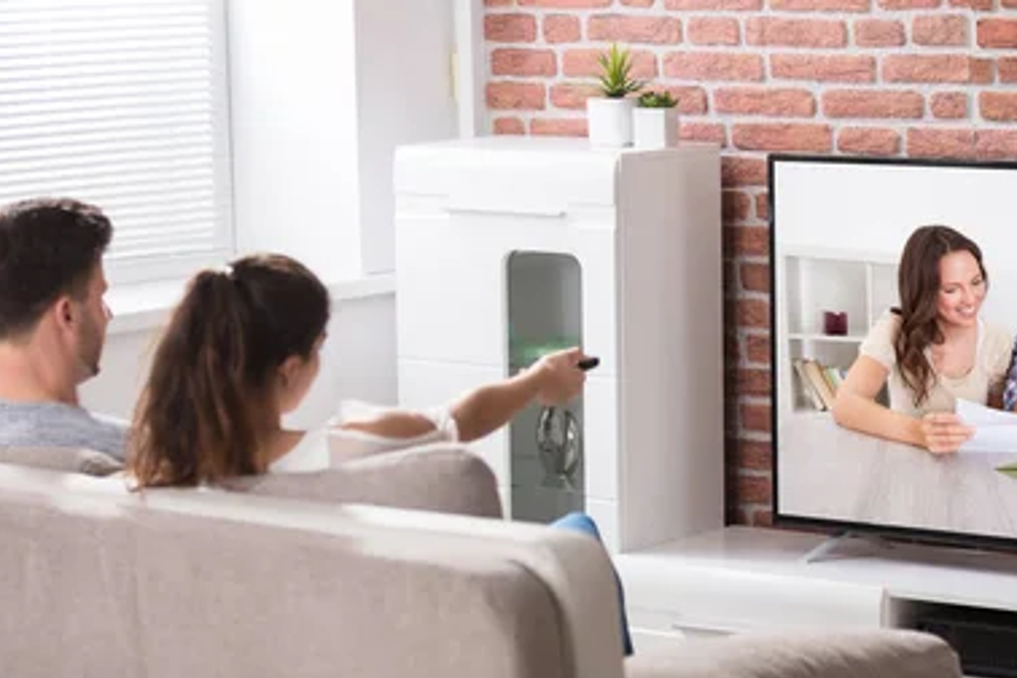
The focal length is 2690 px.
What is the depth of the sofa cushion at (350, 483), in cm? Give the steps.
Edge pixels: (224, 485), (502, 512)
True span ≈ 35.5 cm
Span in the image = sqrt((502 - 224)^2 + (512 - 485)^2) = 279 px
Distance from the camera = focal length * true span / span in the image = 2690 * 35.5 / 279 = 342.3 cm
